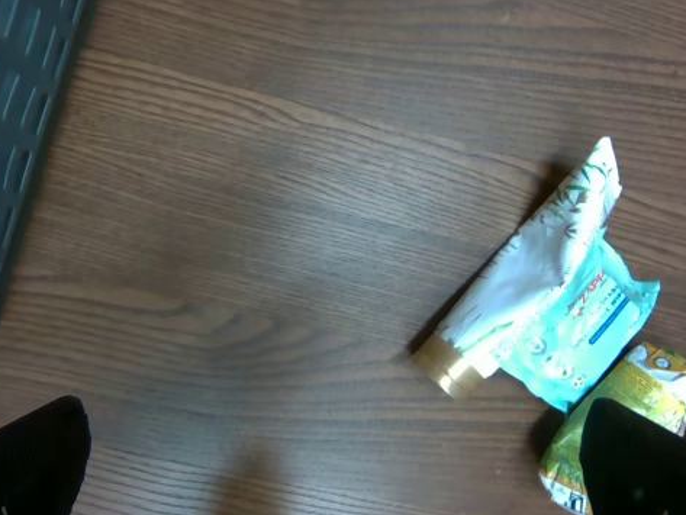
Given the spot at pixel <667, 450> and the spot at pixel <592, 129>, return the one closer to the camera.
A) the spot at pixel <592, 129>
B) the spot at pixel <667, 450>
B) the spot at pixel <667, 450>
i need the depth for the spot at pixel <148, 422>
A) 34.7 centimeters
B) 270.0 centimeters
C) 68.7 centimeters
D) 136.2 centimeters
A) 34.7 centimeters
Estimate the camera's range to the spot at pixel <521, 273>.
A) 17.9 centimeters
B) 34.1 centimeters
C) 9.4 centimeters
B) 34.1 centimeters
